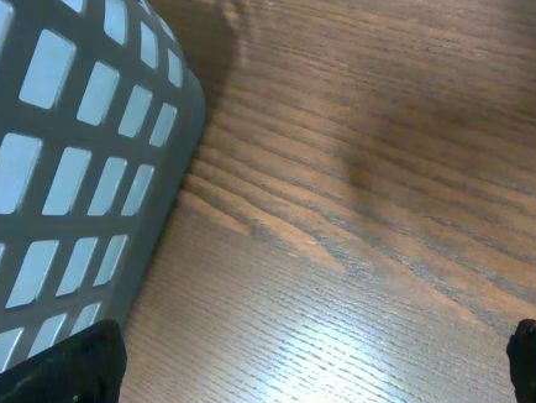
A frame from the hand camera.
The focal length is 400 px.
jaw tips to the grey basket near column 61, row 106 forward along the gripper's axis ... 5 centimetres
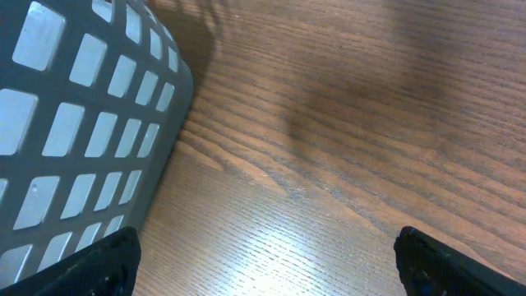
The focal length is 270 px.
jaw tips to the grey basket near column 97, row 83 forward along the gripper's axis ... 5 centimetres
